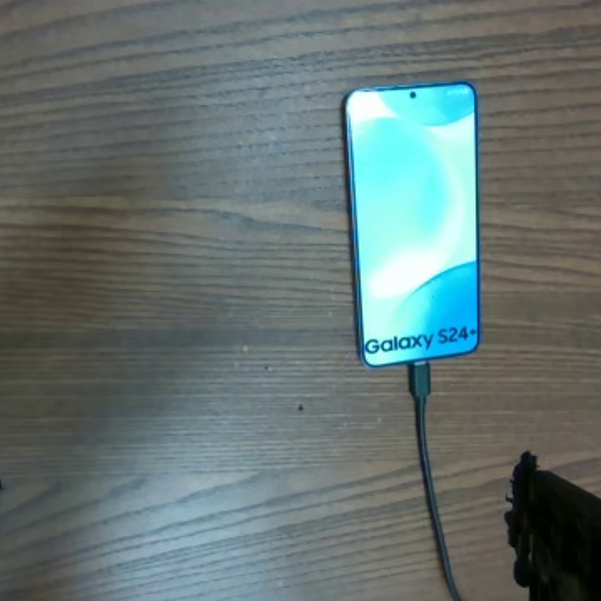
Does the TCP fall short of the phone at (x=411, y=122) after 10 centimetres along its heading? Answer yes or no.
Yes.
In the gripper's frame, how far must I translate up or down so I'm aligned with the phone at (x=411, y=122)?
3.0 centimetres up.
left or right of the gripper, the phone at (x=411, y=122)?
right
